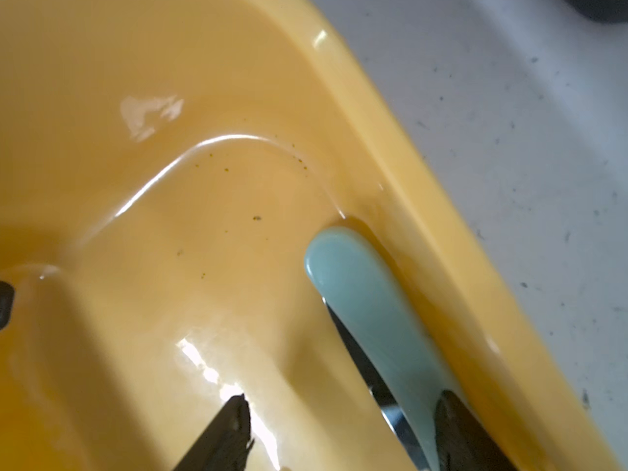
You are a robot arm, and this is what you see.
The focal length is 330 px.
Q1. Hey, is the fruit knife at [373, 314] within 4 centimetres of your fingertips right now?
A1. yes

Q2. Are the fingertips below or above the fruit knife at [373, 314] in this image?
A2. below

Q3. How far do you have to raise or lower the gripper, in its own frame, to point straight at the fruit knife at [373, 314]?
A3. up by 2.1 centimetres

